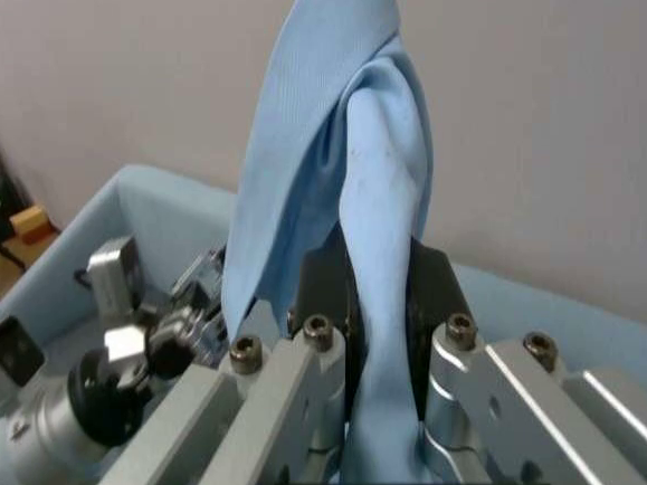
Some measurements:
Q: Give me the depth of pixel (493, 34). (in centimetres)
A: 55.6
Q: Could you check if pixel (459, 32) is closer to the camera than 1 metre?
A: Yes
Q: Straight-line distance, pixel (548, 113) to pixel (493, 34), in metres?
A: 0.124
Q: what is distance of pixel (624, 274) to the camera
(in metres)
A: 0.551
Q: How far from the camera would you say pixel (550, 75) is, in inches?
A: 20.7
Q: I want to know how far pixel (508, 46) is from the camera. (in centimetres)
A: 54.8
